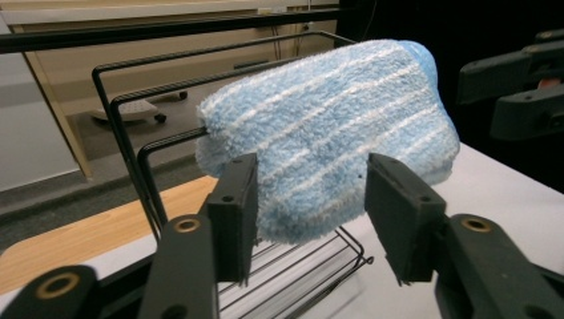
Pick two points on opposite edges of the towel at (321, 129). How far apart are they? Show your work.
Physical span: about 8.3 cm
Edge pixels: (299, 60), (351, 219)
Span in pixels = sqrt((351 - 299)^2 + (219 - 60)^2) = 167 px
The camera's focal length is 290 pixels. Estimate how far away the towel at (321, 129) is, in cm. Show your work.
Distance from the camera = focal length * physical span / span in pixels = 290 * 8.3 / 167 = 14.4 cm
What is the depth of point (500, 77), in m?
0.182
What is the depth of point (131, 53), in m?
1.200
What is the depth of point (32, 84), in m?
1.031
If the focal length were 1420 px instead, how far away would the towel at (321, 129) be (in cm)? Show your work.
Distance from the camera = focal length * physical span / span in pixels = 1420 * 8.3 / 167 = 70.6 cm
